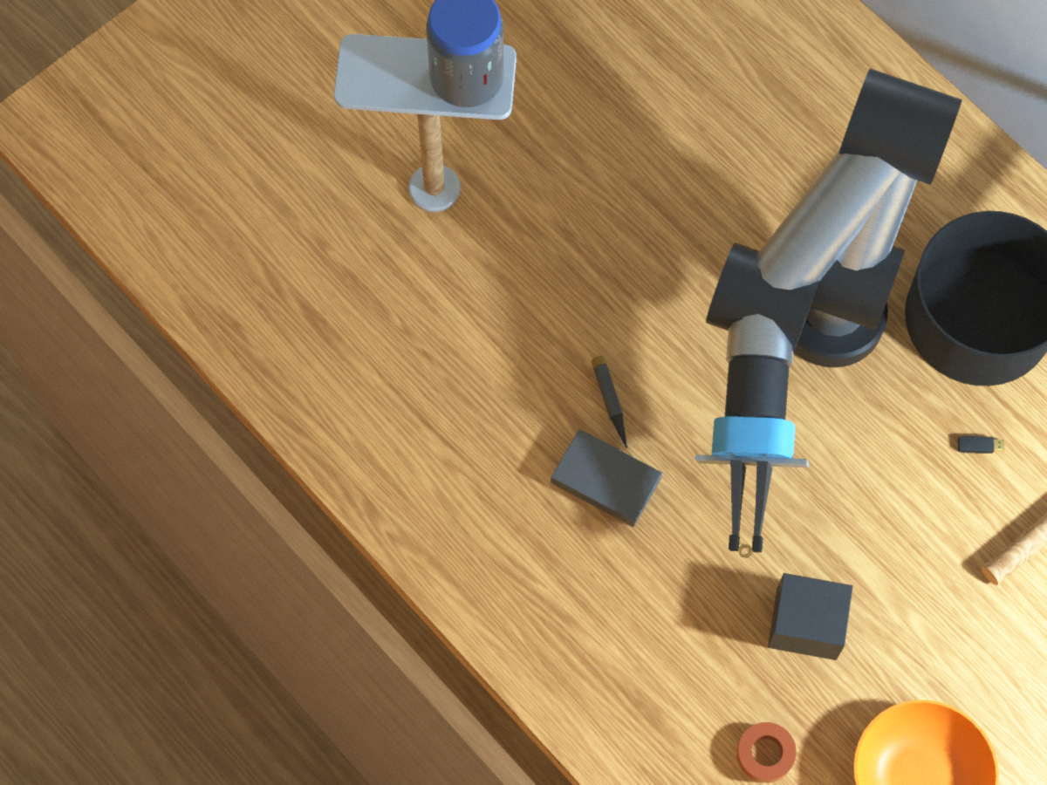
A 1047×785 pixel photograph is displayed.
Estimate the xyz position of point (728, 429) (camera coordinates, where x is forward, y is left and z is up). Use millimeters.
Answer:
(2217, -211, -38)

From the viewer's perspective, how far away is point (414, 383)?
2369 millimetres

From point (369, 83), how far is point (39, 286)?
0.388 metres

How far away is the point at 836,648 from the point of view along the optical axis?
221.7 centimetres

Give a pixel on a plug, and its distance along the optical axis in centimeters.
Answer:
[980, 445], 233.5 centimeters

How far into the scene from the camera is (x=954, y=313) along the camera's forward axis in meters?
2.395

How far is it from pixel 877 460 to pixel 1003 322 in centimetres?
21.8

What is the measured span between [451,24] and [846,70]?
2.008 ft

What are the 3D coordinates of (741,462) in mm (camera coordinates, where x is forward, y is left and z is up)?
(2218, -223, -72)

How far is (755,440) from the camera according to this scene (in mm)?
2207

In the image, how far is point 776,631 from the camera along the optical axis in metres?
2.208

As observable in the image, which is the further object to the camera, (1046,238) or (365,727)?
(365,727)

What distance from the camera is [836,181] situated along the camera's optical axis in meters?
2.177

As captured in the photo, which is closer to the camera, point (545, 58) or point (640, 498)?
point (640, 498)

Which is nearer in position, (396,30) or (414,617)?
(396,30)

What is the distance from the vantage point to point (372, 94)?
219.2 centimetres

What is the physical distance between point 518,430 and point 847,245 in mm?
410

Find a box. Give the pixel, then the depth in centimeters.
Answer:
[606, 477], 230.9 centimeters

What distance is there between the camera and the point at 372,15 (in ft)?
8.296
